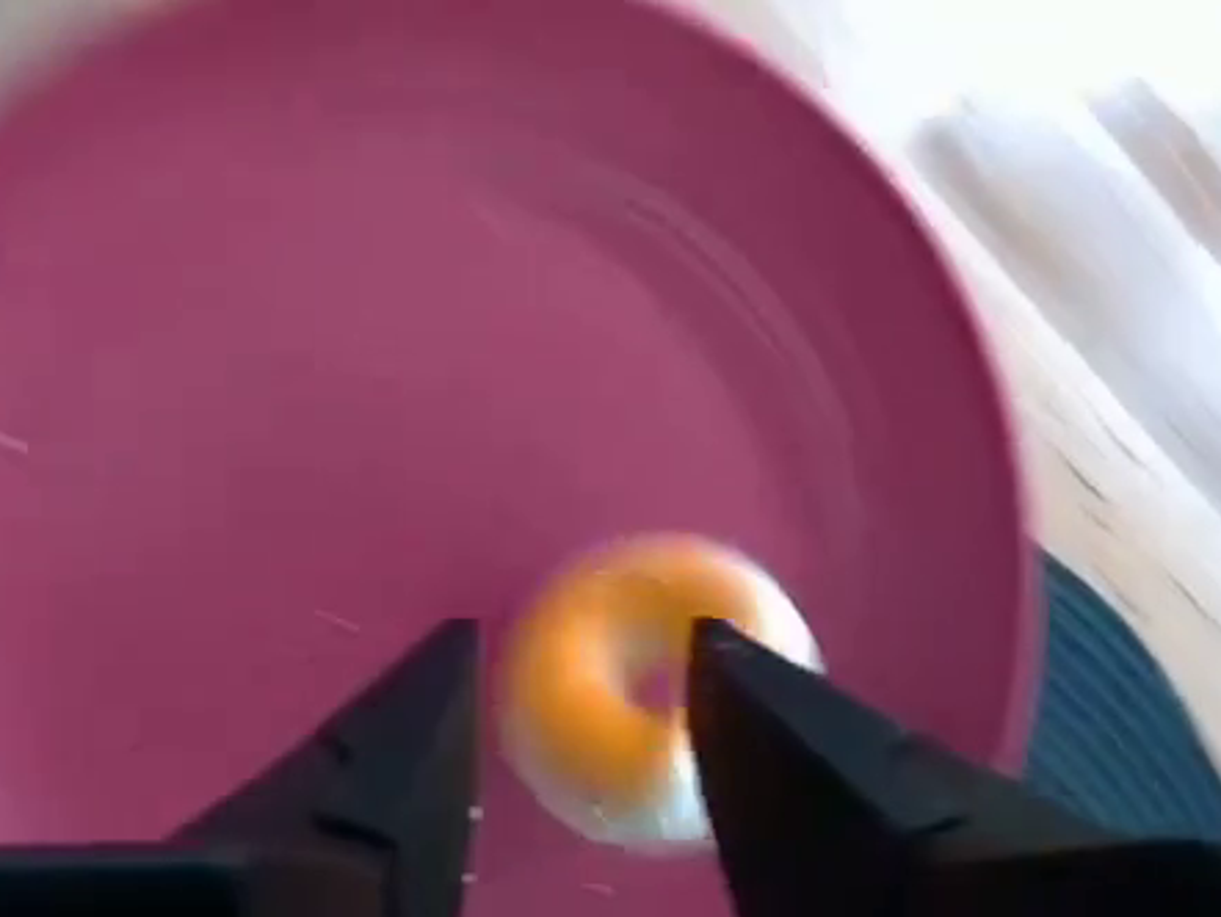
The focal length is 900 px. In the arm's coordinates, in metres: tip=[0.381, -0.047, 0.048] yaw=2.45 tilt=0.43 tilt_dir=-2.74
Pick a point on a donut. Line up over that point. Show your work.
Donut: at (598, 749)
Where the gripper would land: (548, 631)
Gap right in the picture ≈ 0.006 m
Gap up in the picture ≈ -0.016 m
Picture right, in the arm's axes = (cos(yaw), sin(yaw)) = (cos(2.45), sin(2.45)) = (-0.770, 0.638)
Picture up, in the arm's axes = (-sin(yaw), cos(yaw)) = (-0.638, -0.770)
Move = gap right * picture right + gap up * picture up = 0.006 * (-0.770, 0.638) + (-0.016) * (-0.638, -0.770) = (0.006, 0.016) m
Goal = tip + move = (0.381, -0.047) + (0.006, 0.016) = (0.387, -0.031) m
Length of the move = sqrt(0.006^2 + 0.016^2) = 0.017 m
Already lined up (within 0.02 m)? 0.017 < 0.02, so yes
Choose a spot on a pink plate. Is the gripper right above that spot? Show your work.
Pink plate: at (396, 294)
Where the gripper would land: (548, 631)
Gap right in the picture ≈ -0.020 m
Gap up in the picture ≈ 0.055 m
Picture right, in the arm's axes = (cos(yaw), sin(yaw)) = (cos(2.45), sin(2.45)) = (-0.770, 0.638)
Picture up, in the arm's axes = (-sin(yaw), cos(yaw)) = (-0.638, -0.770)
Move = gap right * picture right + gap up * picture up = -0.020 * (-0.770, 0.638) + 0.055 * (-0.638, -0.770) = (-0.020, -0.055) m
Goal = tip + move = (0.381, -0.047) + (-0.020, -0.055) = (0.361, -0.102) m
Length of the move = sqrt((-0.020)^2 + (-0.055)^2) = 0.059 m
Lined up (within 0.02 m)? 0.059 >= 0.02, so no
